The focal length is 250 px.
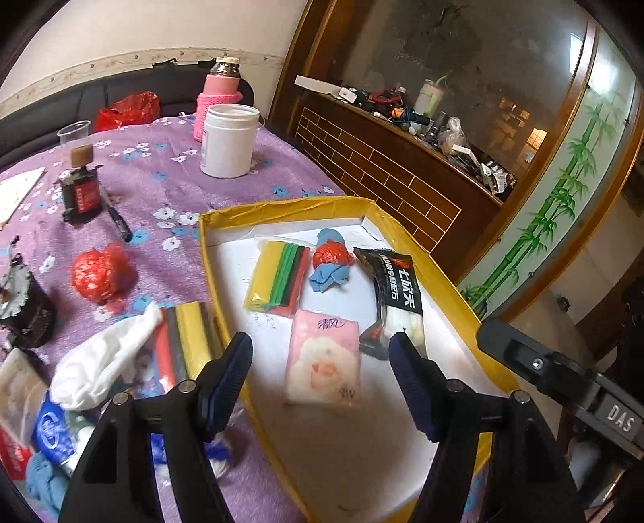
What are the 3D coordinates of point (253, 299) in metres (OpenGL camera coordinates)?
(-0.057, -0.024, -0.202)

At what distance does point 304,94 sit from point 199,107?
39.36 inches

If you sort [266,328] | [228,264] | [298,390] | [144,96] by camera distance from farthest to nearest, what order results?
[144,96]
[228,264]
[266,328]
[298,390]

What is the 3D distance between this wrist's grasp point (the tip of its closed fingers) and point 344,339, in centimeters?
6.7

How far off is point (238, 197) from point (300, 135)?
3.597 ft

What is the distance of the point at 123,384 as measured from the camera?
0.420ft

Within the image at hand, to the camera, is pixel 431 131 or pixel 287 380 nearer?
pixel 287 380

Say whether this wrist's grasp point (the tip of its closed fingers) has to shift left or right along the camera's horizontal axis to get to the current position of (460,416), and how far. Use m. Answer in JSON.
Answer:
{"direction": "right", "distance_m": 0.044}

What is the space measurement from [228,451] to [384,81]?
54.92 inches

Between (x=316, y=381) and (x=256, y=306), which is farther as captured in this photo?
(x=256, y=306)

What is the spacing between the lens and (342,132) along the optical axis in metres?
0.962

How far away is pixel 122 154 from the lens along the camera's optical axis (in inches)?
12.38

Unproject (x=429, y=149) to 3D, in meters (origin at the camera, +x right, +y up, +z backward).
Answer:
(0.369, 0.414, -0.716)

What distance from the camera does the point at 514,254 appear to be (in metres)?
0.720

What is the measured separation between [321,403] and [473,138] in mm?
1008

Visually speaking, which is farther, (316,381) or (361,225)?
(361,225)

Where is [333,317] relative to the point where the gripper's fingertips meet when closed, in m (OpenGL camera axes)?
(0.010, -0.004, -0.073)

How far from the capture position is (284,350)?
0.648 feet

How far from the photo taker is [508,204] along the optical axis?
0.593 m

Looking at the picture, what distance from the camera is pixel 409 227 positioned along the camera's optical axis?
0.889 meters

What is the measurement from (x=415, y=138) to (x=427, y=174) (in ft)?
0.524

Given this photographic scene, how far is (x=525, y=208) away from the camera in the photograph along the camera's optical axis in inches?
25.11

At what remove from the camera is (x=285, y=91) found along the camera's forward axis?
1.250m

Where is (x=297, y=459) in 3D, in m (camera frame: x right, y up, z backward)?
(-0.017, -0.135, -0.139)

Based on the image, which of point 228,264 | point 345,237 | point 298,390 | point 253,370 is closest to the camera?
point 298,390

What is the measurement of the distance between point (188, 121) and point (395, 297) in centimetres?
59.8

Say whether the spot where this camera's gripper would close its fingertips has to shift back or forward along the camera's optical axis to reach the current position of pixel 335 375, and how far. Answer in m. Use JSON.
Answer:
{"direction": "forward", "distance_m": 0.038}
